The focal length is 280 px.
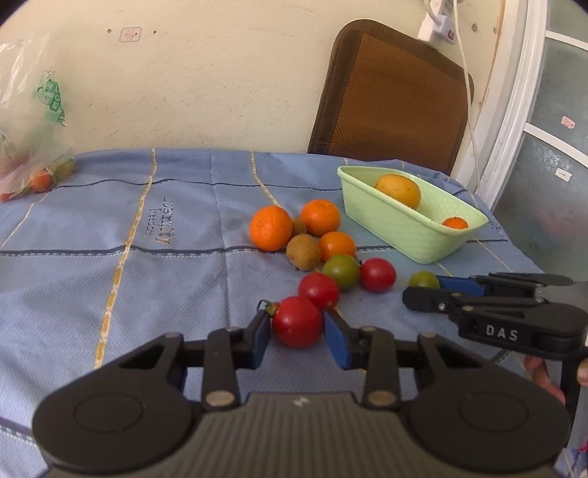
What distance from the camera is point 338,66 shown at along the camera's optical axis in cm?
36.4

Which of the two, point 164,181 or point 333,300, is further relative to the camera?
point 164,181

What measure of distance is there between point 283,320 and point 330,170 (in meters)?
0.346

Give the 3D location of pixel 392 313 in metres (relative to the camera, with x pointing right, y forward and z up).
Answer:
(0.072, 0.203, -0.047)

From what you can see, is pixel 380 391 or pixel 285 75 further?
pixel 285 75

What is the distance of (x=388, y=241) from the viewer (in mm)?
297

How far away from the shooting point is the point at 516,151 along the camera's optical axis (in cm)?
46.2

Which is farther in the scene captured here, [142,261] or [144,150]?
[144,150]

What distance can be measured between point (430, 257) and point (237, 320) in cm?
20.7

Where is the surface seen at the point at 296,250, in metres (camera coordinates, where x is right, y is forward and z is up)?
(-0.004, 0.217, 0.003)

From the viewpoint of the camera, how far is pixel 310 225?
26.7 centimetres

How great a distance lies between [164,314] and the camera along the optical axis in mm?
156

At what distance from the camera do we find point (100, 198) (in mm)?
251

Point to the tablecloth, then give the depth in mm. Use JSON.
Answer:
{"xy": [110, 221], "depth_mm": 219}

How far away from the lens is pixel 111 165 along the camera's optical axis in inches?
13.15

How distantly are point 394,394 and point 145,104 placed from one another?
458 millimetres

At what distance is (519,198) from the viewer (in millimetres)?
483

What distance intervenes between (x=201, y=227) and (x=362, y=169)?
231mm
